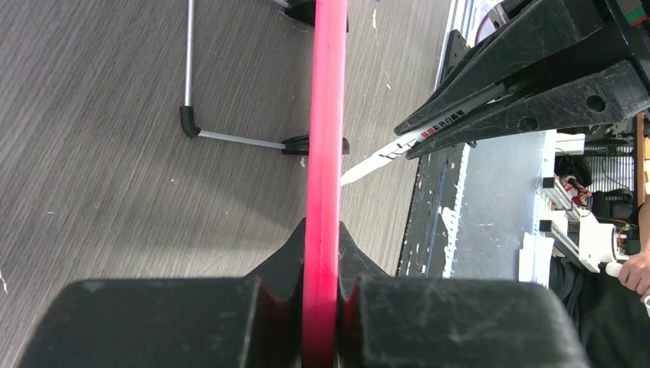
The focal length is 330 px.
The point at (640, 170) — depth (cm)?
243.8 cm
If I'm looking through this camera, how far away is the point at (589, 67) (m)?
0.143 m
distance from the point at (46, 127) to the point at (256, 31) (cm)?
19.2 cm
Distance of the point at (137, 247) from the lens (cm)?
24.4 cm
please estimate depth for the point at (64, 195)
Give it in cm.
21.8 cm
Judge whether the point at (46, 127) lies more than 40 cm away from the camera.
no
